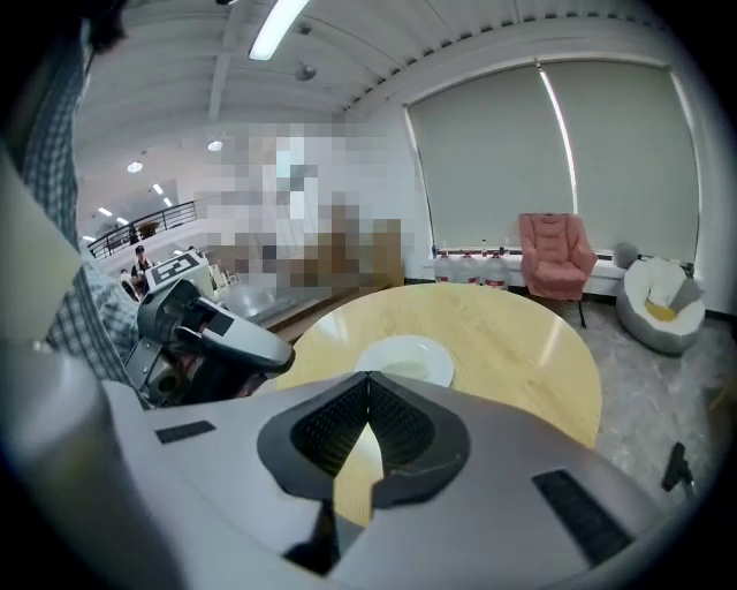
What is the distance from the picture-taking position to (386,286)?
246.3cm

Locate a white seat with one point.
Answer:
(659,302)

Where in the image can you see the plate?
(407,356)

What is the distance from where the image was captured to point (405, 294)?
487mm

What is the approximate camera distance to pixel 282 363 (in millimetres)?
101

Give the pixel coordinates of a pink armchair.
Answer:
(551, 247)

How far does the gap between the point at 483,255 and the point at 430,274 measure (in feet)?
2.36

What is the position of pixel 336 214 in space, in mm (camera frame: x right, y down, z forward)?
(-557, -1287, 2833)

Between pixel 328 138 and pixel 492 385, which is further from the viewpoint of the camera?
pixel 328 138

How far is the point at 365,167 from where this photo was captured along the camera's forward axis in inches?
87.43

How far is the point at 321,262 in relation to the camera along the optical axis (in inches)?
108.31

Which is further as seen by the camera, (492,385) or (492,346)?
(492,346)

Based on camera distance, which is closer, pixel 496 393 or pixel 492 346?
pixel 496 393

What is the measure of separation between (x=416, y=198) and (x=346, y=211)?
1.28 metres

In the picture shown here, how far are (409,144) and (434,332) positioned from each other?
7.706 ft

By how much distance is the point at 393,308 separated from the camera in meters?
0.42

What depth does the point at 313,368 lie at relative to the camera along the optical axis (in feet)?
0.89

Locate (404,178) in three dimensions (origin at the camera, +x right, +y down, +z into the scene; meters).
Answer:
(0.440, -1.387, 1.927)

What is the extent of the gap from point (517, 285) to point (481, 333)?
67.25 inches

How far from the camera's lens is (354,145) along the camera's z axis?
7.123ft
